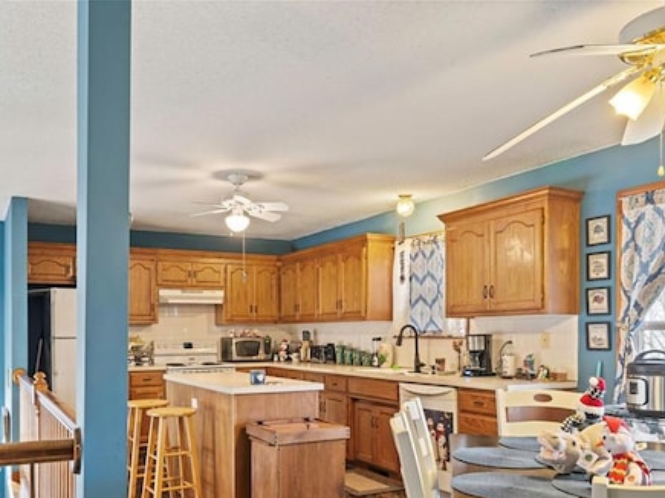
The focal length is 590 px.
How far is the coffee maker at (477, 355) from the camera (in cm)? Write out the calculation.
Edge pixels: (477, 333), (477, 376)
Physical size ≈ 35.5 cm
Size in pixels = 376 - 333 = 43 px
Distance = focal length · physical size / size in pixels = 590 · 35.5 / 43 = 487.1 cm
